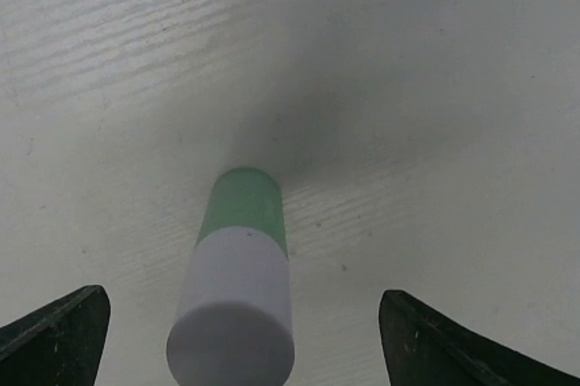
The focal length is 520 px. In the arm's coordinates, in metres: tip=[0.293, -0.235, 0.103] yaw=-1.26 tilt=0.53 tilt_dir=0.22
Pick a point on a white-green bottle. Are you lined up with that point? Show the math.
White-green bottle: pixel (231, 346)
Spot straight below the gripper: (243, 297)
Gap right in the picture ≈ -0.003 m
Gap up in the picture ≈ 0.003 m
Picture right, in the arm's axes = (cos(yaw), sin(yaw)) = (cos(-1.26), sin(-1.26)) = (0.306, -0.952)
Picture up, in the arm's axes = (-sin(yaw), cos(yaw)) = (0.952, 0.306)
Move = gap right · picture right + gap up · picture up = -0.003 · (0.306, -0.952) + 0.003 · (0.952, 0.306) = (0.002, 0.004) m
New position = tip + move = (0.293, -0.235) + (0.002, 0.004) = (0.295, -0.231) m
Distance to move = √(0.002² + 0.004²) = 0.004 m
Lined up (within 0.02 m)? 0.004 < 0.02, so yes
